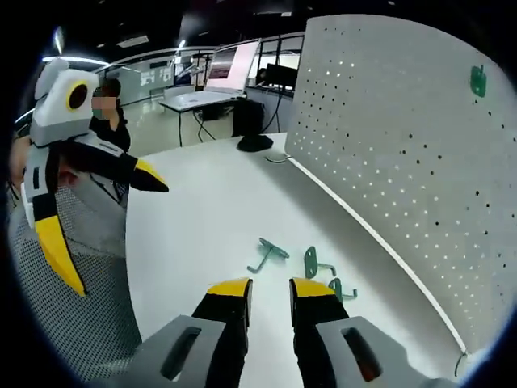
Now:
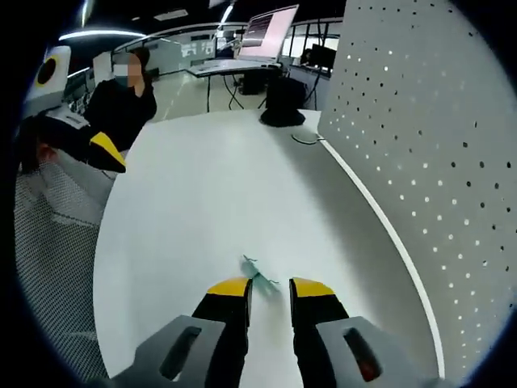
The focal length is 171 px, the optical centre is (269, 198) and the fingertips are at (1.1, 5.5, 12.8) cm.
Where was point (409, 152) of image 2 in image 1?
[365, 162]
